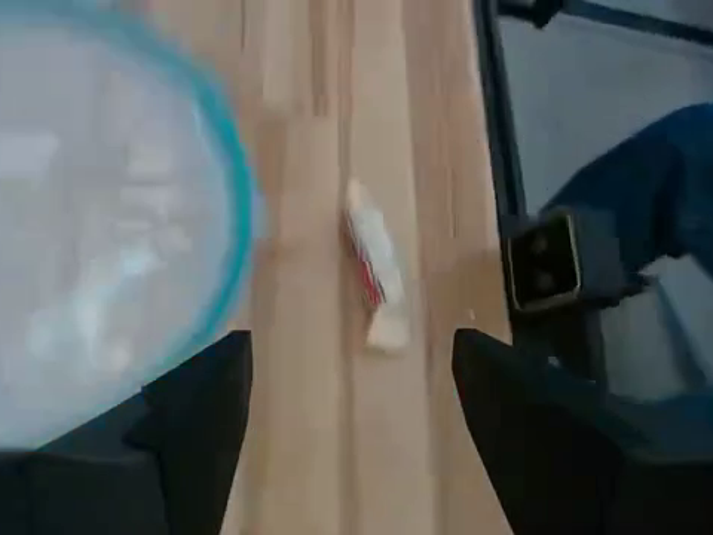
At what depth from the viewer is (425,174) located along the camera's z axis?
0.299m

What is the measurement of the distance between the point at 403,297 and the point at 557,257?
0.259 ft

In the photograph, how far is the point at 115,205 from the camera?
235 millimetres

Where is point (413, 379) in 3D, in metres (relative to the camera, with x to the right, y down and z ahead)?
(0.028, 0.057, 0.248)

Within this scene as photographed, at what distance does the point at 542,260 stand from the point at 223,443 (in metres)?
0.212

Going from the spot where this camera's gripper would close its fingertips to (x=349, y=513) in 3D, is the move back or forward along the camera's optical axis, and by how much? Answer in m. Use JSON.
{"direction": "forward", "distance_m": 0.105}

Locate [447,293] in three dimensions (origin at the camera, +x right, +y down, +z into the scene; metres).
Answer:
(0.050, 0.015, 0.274)

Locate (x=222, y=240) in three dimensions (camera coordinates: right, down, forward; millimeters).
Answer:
(-70, -14, 245)

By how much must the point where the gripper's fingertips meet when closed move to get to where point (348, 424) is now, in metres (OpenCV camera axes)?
(-0.005, 0.055, 0.120)

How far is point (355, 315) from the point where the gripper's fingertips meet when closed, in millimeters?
142

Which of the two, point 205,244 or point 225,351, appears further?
point 205,244

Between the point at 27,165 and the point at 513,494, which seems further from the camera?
the point at 27,165

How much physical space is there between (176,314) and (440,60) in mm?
246

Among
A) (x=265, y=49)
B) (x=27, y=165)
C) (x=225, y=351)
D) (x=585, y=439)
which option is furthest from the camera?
(x=265, y=49)

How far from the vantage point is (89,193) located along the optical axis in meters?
0.233

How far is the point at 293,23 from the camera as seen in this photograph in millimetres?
313

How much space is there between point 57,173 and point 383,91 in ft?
0.653

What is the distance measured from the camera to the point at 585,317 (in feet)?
0.794

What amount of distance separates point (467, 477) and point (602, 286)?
112 mm

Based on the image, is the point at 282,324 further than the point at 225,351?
Yes

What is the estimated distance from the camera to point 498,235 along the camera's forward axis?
0.297 meters

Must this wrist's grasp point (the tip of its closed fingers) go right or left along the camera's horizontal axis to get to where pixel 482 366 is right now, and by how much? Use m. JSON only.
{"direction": "right", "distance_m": 0.023}

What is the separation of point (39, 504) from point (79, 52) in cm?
29.7

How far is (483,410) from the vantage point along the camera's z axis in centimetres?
9.4

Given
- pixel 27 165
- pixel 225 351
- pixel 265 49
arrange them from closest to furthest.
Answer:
pixel 225 351
pixel 27 165
pixel 265 49

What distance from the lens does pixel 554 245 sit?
0.250m

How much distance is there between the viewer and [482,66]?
34.7 centimetres
